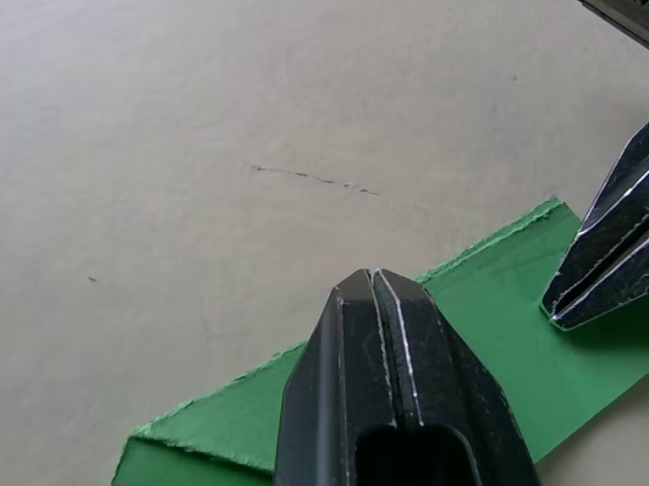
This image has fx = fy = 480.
From the camera's viewpoint, is the surface at <559, 153> closer in than the strip near <501, 318>? Return JSON.
Answer: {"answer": false}
Is the distance from the camera to the paper near <188, 452> greater than the distance to the surface at <335, 5>? Return JSON.
Answer: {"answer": false}
Report the depth value at the surface at <603, 121>. Measure in centimeters. Return JSON.
Answer: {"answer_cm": 15.2}
The strip near <501, 318> to the paper near <188, 452>, how far? Measure in centimeters. Return JSON.
Answer: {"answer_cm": 7.0}
Estimate depth: the surface at <219, 363>. Measure in centimeters. Return JSON.
Answer: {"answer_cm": 9.9}
Using depth, how far is the surface at <219, 363> from the surface at <559, 153>? Measure in centimeters. Return JSON.
Answer: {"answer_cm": 11.4}
What's the z-distance of the surface at <78, 441> from the camera? Measure in centimeters. Return JSON.
Answer: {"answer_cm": 8.9}
